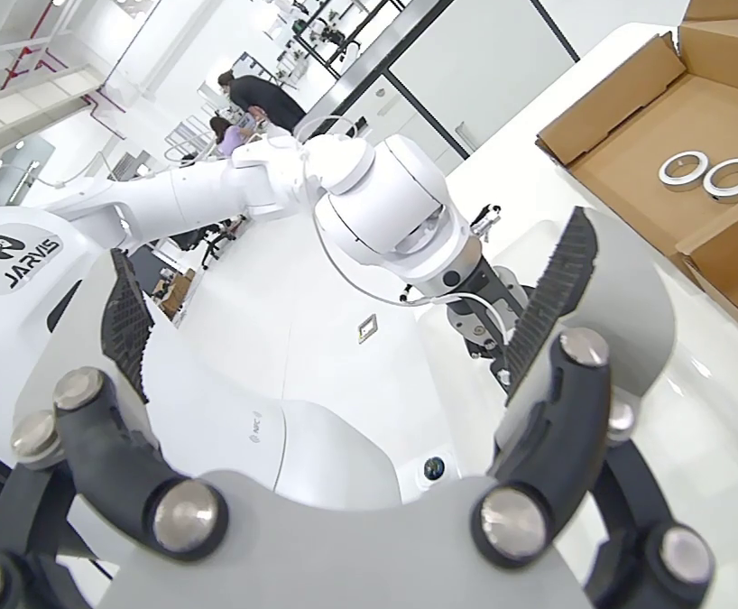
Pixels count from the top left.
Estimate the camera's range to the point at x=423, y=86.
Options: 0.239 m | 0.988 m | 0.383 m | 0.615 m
0.988 m
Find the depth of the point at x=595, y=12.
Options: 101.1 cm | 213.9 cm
213.9 cm
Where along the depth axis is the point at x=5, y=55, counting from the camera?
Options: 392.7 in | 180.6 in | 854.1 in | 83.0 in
180.6 in
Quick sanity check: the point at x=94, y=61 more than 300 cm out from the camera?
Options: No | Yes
Yes
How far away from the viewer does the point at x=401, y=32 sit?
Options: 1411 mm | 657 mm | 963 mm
963 mm
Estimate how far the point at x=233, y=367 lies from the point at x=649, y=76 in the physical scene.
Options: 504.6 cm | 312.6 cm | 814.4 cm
312.6 cm
